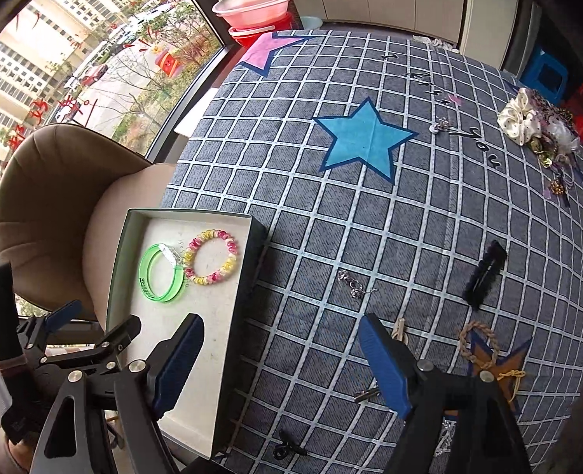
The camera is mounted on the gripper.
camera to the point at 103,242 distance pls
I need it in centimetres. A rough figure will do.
About 52 centimetres.
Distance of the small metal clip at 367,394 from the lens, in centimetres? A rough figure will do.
It's 19 centimetres away.
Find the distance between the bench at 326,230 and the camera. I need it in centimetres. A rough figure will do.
25 centimetres.
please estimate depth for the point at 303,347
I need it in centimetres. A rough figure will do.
Close to 22 centimetres.
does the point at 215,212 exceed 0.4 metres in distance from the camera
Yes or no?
No
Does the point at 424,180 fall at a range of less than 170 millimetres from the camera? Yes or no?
No
